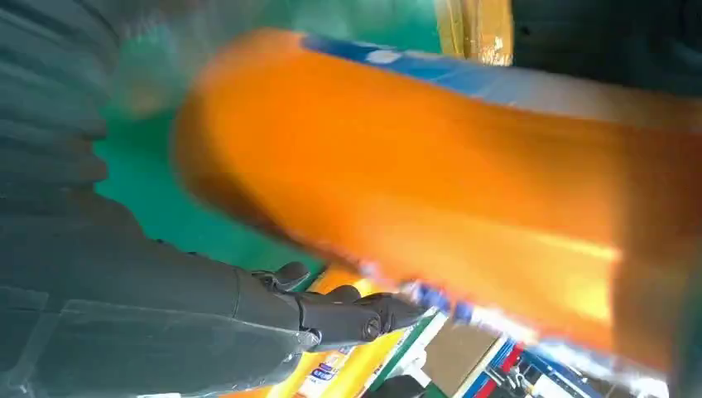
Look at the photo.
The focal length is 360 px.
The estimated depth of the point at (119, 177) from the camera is 0.193 m.
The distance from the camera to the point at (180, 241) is 0.243 m.
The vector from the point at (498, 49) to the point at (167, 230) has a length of 0.364 m.
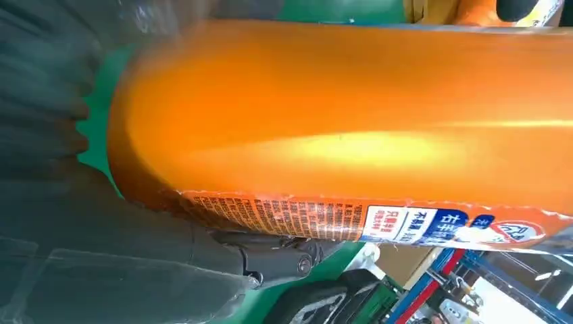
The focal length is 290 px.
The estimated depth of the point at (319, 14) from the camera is 0.275 m.
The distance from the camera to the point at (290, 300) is 0.531 m.
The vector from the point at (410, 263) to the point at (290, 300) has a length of 0.450 m.
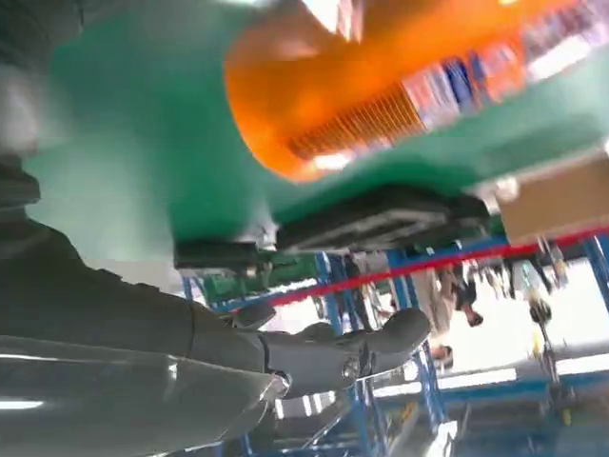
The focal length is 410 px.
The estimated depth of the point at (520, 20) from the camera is 0.154 m.
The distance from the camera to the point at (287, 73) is 0.179 m.
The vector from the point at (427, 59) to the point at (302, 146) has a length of 0.068 m.
